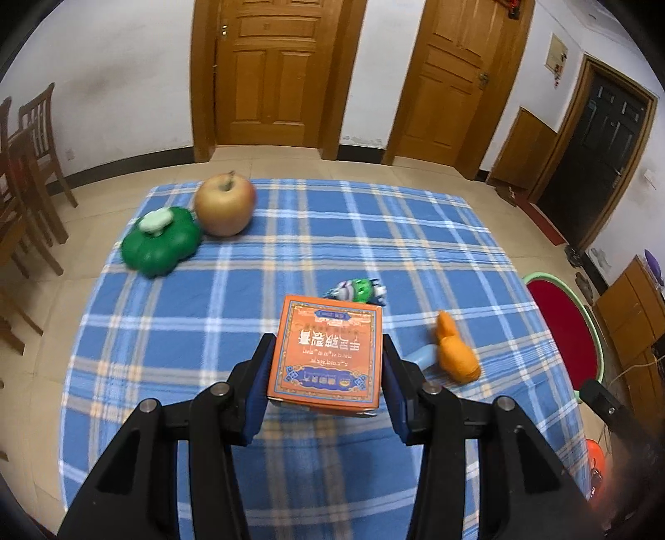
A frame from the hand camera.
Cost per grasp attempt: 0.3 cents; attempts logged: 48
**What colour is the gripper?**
The gripper is black.

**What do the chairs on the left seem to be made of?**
Brown wood

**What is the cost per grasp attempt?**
Each grasp attempt costs 0.3 cents.

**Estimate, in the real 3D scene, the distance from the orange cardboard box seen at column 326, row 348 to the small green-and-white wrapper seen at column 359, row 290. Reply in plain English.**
Straight-line distance, the orange cardboard box seen at column 326, row 348 to the small green-and-white wrapper seen at column 359, row 290: 12.4 cm.

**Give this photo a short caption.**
Gripper holding a box over a table

